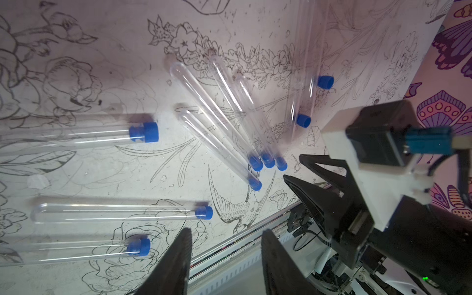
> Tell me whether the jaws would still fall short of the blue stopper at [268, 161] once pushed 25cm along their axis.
No.
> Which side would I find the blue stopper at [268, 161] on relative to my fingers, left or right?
Right.
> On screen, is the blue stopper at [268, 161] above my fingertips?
Yes.
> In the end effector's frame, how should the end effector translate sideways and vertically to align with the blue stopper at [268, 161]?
Right by 5.7cm; down by 3.7cm.
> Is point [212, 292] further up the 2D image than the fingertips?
No.
